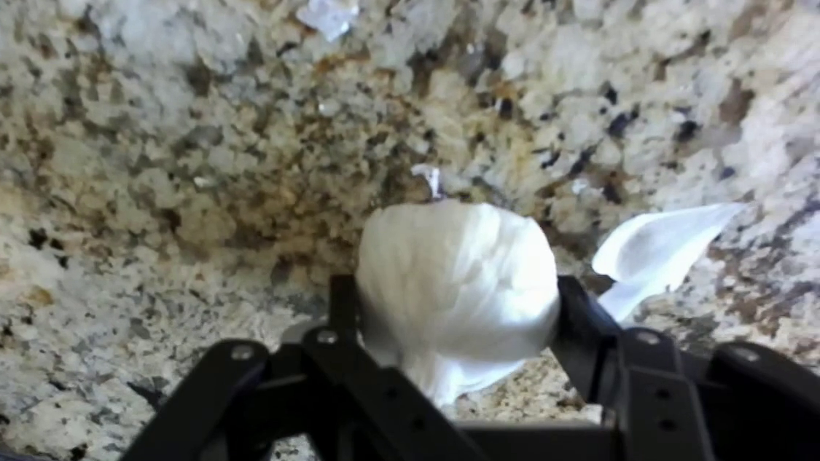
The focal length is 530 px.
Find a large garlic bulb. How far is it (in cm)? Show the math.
Pixel: (455, 270)
Endpoints: (364, 310), (557, 290)
Span in pixels = sqrt((557 - 364)**2 + (310 - 290)**2) = 194 px
Real span ~ 5.2 cm
Depth = focal length * real span / span in pixels = 530 * 5.2 / 194 = 14.2 cm
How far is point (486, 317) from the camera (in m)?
0.14
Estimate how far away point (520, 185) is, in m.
0.17
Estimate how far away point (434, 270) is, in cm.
13.4
